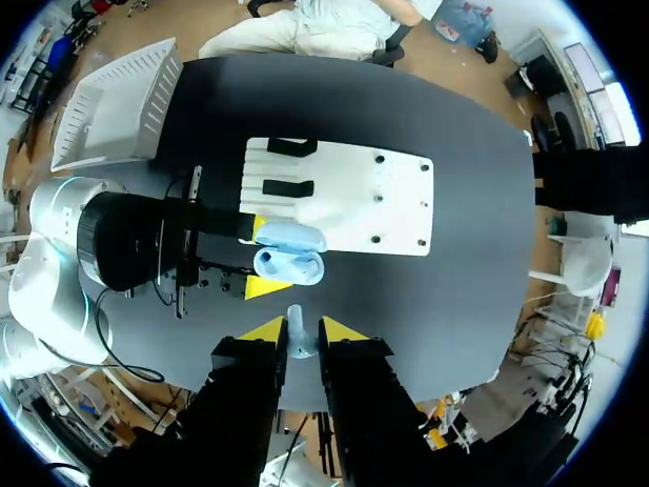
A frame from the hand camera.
[INFO] depth to the spot at [451, 319] (cm): 36.4
[INFO] depth to the spot at [239, 116] (cm): 29.5
[INFO] depth to the spot at [267, 282] (cm): 16.4
